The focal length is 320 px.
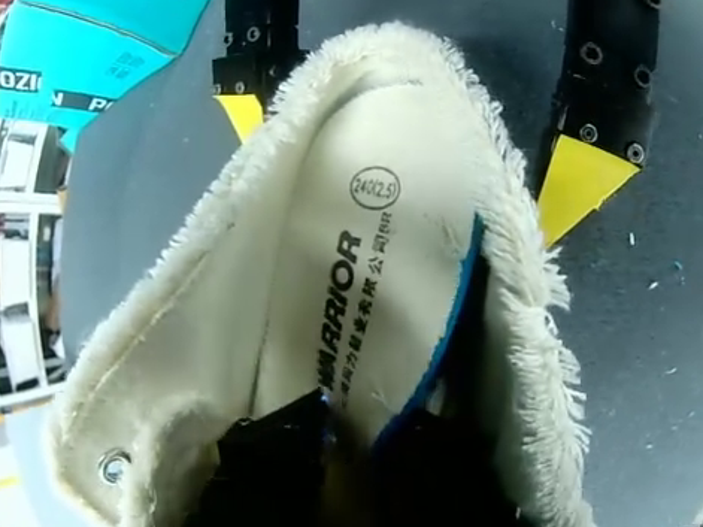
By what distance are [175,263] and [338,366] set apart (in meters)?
0.06

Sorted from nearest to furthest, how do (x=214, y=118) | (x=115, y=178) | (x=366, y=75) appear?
(x=366, y=75)
(x=214, y=118)
(x=115, y=178)

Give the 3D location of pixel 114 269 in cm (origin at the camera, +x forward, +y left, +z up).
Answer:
(20.5, 19.5, -0.1)

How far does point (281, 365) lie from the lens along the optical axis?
10.5 cm

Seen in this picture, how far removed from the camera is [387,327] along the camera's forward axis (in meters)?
0.09

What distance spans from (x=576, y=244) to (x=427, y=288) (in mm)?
54

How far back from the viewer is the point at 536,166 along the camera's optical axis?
8.8 centimetres

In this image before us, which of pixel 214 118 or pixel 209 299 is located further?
pixel 214 118

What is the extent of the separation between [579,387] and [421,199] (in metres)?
0.08

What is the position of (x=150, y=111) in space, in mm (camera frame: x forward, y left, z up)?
(188, 156, 122)

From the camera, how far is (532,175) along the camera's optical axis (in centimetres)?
8.8

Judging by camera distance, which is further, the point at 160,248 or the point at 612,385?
the point at 160,248

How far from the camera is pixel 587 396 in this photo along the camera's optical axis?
79 millimetres

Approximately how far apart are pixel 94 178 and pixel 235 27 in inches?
11.18

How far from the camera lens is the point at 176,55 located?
0.17 meters

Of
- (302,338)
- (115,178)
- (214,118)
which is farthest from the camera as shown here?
(115,178)

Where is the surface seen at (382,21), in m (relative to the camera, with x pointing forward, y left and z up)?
(0.111, -0.013, 0.109)

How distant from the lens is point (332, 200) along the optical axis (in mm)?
95

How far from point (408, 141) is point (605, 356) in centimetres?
9.4

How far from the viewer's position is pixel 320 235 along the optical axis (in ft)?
0.32

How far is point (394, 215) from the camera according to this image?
8.8cm
